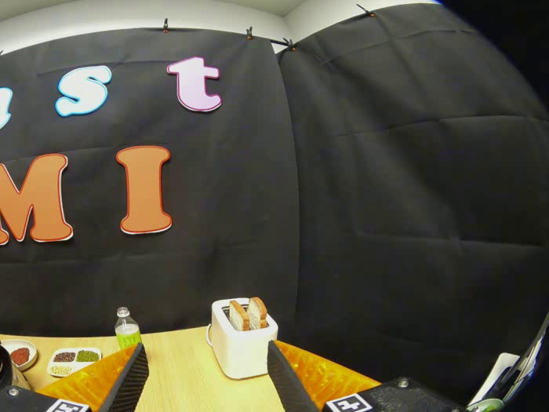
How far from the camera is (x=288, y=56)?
0.99 meters

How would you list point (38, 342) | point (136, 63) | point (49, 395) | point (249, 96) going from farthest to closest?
point (249, 96)
point (136, 63)
point (38, 342)
point (49, 395)

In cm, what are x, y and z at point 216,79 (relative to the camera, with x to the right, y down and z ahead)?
(-17.7, -55.2, 83.0)

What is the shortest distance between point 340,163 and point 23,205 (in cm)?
105.4

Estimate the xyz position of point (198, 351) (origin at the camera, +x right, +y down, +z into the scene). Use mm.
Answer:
(-192, 466, 574)

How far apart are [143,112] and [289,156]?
0.56 metres

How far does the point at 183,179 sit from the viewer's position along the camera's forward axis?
76.5 centimetres

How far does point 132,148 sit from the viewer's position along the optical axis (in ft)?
2.23

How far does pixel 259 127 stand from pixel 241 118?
0.07 metres

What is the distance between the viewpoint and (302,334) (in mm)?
872

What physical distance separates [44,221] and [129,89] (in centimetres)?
57.9

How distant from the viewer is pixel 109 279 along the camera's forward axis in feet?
2.08

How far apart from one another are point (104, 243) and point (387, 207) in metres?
0.88

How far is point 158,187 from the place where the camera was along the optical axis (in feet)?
2.38

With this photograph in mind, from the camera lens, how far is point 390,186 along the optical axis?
0.70 metres

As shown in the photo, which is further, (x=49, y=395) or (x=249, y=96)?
(x=249, y=96)

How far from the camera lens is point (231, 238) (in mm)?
843

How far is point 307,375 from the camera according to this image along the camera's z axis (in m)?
0.10

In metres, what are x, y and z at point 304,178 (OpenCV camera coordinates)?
(0.118, -0.118, 0.948)

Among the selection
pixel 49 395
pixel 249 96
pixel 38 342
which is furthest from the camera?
pixel 249 96

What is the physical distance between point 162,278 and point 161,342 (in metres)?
0.24

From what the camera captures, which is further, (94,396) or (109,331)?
(109,331)

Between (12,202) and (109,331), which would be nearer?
(12,202)
